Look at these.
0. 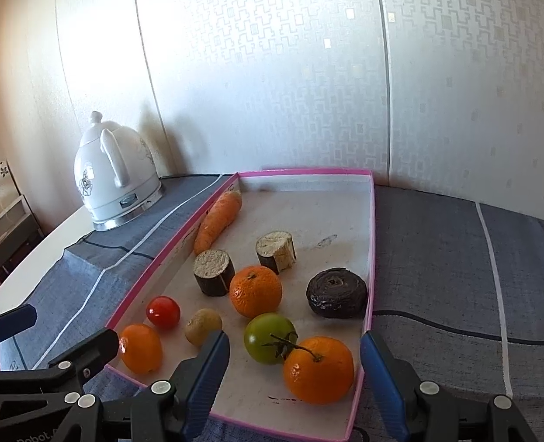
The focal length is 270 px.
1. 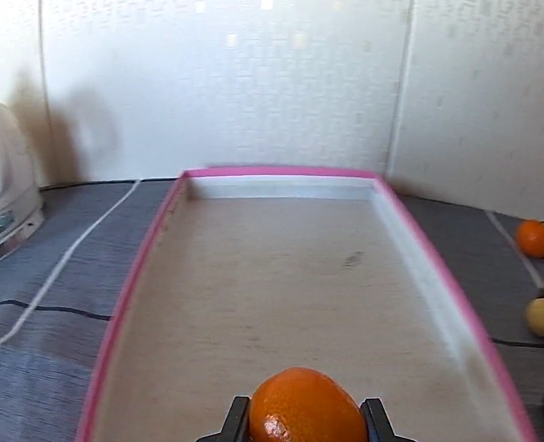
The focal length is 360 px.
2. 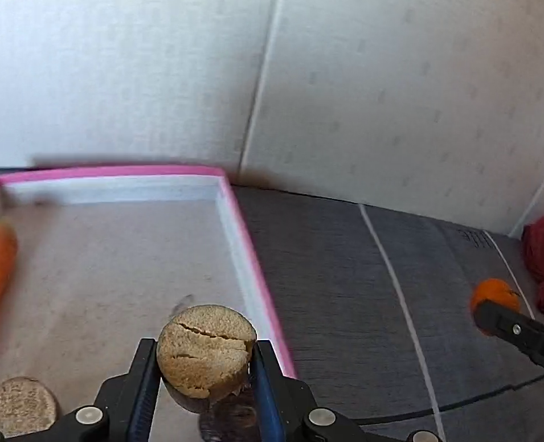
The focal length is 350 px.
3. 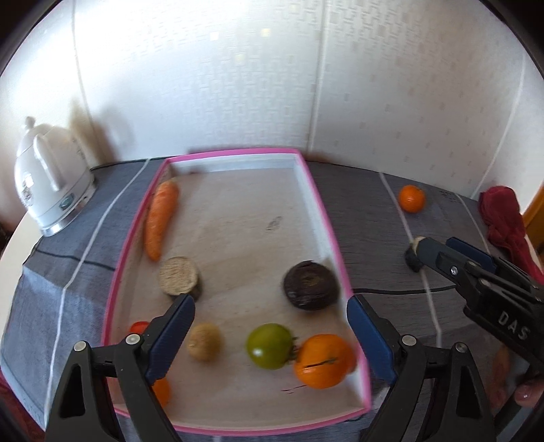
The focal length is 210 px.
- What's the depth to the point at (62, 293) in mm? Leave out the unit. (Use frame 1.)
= 228
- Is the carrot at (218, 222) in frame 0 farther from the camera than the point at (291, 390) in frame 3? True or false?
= true
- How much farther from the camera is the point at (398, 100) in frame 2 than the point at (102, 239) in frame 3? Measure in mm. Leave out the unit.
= 78
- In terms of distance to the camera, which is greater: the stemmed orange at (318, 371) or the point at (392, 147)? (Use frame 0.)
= point at (392, 147)
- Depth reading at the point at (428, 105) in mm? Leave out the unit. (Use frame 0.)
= 252
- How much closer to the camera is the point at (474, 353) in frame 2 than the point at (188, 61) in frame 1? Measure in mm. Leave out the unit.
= 96
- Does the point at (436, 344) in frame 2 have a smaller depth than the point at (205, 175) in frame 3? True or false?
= true
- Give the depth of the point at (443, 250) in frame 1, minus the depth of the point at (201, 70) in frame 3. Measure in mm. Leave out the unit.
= 83
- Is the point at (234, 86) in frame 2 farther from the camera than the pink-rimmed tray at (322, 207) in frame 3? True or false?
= true
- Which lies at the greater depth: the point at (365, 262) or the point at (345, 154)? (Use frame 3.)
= point at (345, 154)
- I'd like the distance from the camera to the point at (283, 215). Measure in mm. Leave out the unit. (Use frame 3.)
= 227
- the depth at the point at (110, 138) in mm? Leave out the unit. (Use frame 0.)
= 320
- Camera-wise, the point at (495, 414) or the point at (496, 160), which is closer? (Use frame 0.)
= point at (495, 414)
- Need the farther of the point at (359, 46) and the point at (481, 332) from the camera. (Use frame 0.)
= point at (359, 46)
